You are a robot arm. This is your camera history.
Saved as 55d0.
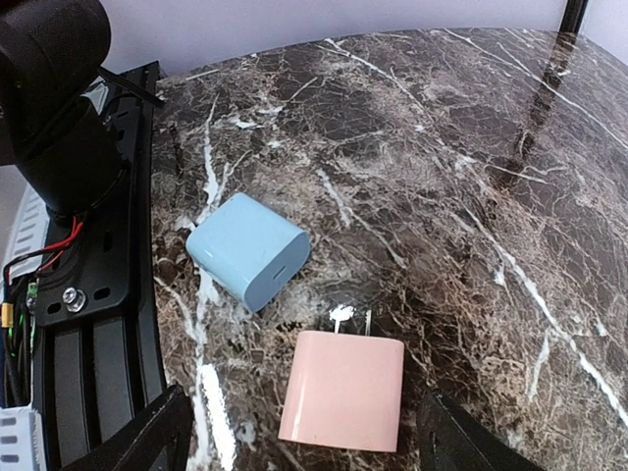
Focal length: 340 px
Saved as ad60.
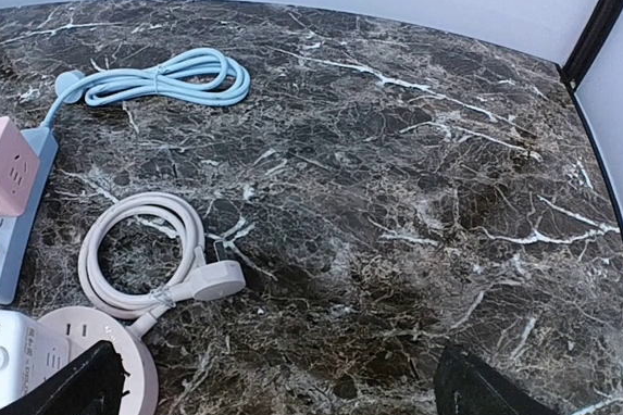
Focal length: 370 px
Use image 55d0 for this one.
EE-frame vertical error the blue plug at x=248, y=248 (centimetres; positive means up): 2.1
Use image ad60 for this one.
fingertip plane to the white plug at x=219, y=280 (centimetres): 11.2
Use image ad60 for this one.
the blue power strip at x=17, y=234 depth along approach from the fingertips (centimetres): 14.8
